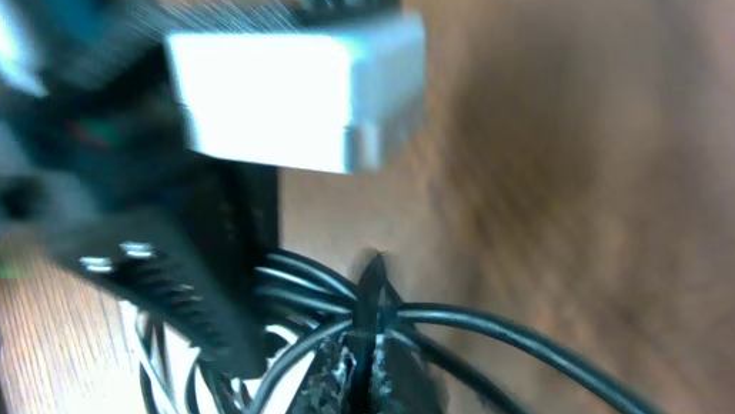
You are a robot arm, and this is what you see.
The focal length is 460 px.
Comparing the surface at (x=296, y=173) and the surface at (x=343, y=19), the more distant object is the surface at (x=296, y=173).
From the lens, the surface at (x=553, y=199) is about 324 mm away.
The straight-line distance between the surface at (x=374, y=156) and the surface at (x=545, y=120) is 288 mm.
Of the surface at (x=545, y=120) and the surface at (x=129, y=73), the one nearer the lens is the surface at (x=129, y=73).
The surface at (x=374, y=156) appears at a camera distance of 91 mm.
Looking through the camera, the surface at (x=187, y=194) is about 121 mm away.
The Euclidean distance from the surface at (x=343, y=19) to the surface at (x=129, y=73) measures 54 mm.
